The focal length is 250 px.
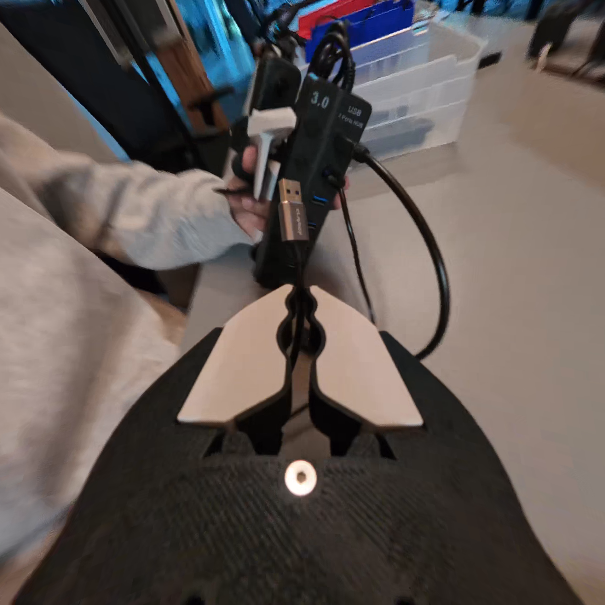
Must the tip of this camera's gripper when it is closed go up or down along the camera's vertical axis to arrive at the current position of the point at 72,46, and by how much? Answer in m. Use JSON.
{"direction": "up", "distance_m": 0.736}

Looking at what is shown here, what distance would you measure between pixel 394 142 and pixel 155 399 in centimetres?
43.1

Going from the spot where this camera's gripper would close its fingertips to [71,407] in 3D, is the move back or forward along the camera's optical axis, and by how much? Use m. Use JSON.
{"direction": "forward", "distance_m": 0.067}

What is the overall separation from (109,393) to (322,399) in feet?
0.884

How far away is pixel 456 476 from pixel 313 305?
0.245ft

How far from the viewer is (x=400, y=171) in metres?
0.357

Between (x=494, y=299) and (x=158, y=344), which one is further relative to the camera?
(x=158, y=344)

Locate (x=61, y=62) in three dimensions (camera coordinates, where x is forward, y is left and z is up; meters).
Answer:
(0.716, 0.680, 0.678)

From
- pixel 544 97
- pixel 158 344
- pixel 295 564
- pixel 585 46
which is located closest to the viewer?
pixel 295 564

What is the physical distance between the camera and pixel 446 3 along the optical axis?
3.122 meters

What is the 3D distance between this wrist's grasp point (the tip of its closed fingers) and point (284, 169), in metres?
0.102

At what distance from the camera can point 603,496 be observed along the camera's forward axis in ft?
0.427

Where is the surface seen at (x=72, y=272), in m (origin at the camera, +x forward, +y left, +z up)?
(0.252, 0.228, 0.030)

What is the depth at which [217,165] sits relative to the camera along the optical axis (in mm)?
923

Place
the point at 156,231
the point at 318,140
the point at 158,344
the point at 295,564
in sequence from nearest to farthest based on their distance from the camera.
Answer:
1. the point at 295,564
2. the point at 318,140
3. the point at 158,344
4. the point at 156,231

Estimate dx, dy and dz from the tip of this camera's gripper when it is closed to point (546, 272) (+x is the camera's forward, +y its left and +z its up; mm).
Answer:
(65, -203, 18)

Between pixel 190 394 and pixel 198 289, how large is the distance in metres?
0.277

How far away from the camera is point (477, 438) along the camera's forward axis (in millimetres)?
62

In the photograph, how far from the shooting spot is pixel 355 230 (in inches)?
12.22

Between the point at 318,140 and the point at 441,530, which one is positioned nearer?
the point at 441,530

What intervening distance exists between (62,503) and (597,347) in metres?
0.401

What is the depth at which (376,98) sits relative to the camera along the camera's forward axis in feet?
1.045

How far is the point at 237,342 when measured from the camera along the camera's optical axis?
0.089m

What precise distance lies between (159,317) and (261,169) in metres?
0.237

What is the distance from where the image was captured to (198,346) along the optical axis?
88mm

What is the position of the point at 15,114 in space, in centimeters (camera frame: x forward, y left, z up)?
(263.5, 297.8, 195.4)

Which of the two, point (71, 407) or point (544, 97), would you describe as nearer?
point (71, 407)
